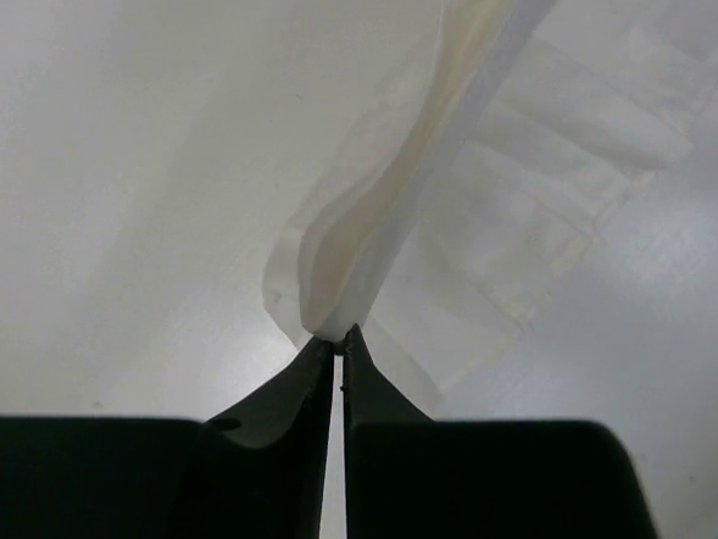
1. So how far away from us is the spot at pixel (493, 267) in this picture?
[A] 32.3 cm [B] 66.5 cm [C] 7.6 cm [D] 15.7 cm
[A]
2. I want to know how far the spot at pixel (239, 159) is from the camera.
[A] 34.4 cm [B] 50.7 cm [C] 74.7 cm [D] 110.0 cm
[A]
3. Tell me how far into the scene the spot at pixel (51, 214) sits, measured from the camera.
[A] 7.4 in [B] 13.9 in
[B]
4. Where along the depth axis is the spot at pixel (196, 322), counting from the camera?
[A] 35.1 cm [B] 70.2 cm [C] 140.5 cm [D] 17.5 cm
[A]
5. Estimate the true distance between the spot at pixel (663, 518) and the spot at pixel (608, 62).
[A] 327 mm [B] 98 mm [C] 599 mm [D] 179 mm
[A]
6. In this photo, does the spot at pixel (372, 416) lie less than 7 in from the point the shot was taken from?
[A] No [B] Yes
[B]
